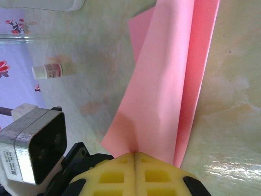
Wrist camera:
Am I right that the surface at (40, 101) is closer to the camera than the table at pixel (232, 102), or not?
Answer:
Nope
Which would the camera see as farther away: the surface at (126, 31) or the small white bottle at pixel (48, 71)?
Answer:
the small white bottle at pixel (48, 71)
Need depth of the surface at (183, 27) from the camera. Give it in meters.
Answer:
The depth is 0.091 m.
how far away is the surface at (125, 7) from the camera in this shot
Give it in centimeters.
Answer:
It's 13.5 cm away.
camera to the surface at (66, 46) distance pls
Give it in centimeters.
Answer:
I'd say 27.3 cm.
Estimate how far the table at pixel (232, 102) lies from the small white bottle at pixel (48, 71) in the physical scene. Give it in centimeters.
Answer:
31.8 cm or so.
